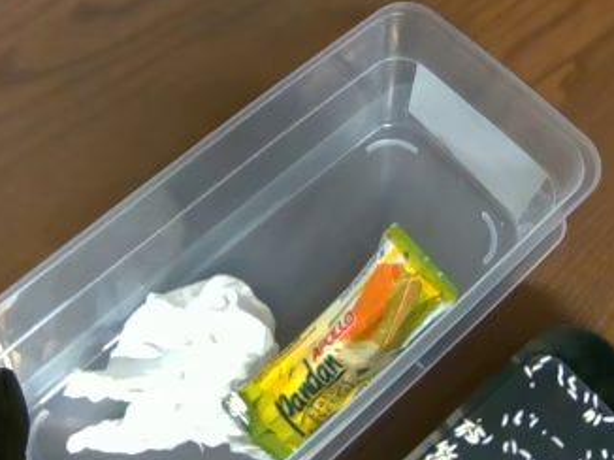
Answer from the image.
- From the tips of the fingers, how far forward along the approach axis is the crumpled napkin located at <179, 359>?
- Approximately 18.1cm
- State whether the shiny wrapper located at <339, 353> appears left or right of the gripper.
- Right
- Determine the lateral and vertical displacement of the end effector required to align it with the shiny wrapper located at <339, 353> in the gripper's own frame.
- Right 1.2cm, down 13.7cm
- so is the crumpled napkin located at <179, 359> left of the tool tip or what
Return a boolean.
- True
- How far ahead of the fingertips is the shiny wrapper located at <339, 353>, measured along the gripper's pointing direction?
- Approximately 18.6cm
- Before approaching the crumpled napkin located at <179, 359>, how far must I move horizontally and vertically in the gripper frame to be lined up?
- Left 7.1cm, down 13.6cm
